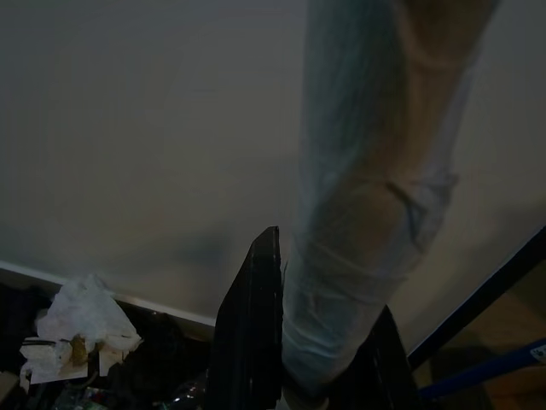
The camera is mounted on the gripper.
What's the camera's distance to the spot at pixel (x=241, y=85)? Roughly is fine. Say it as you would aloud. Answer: Thirty-six centimetres.
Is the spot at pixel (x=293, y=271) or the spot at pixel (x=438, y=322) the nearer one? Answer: The spot at pixel (x=293, y=271).
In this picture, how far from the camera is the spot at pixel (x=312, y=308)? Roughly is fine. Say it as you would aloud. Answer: Six centimetres.
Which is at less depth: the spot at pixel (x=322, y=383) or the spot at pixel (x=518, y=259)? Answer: The spot at pixel (x=322, y=383).
